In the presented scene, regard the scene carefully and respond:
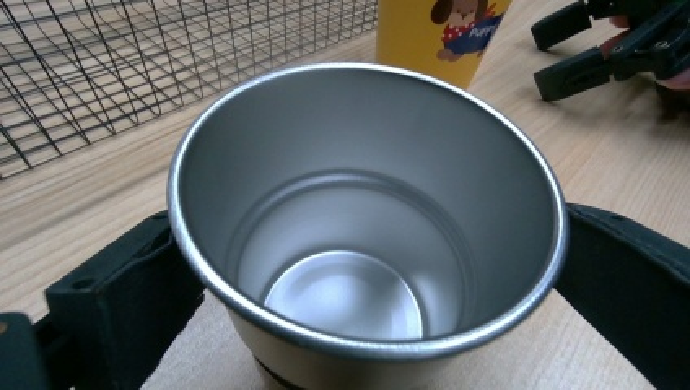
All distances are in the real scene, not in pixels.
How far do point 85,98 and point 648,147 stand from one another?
35.3 centimetres

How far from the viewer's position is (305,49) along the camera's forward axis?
0.882ft

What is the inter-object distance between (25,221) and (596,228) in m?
0.206

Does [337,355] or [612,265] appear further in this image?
[612,265]

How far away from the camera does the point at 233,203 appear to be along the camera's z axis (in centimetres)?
8.7

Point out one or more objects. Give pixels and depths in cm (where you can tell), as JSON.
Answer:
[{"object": "plain steel cup", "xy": [366, 236], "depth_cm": 13.7}, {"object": "black wire basket", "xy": [122, 67]}]

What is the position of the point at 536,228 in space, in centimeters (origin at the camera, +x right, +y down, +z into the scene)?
(4.0, 0.7, 7.3)

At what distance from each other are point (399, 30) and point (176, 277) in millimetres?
170

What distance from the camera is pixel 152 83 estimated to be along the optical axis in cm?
22.2

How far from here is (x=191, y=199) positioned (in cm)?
6.2

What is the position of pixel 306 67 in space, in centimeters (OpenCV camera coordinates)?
(-1.0, -3.4, 9.3)

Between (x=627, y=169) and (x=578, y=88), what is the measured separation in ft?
0.207

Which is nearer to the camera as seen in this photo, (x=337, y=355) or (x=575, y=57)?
(x=337, y=355)

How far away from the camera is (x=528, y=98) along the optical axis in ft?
0.834

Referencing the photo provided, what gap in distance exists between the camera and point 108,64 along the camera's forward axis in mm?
234

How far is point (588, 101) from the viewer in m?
0.258

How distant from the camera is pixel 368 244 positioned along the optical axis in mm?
139

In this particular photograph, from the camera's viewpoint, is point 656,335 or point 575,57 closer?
point 656,335
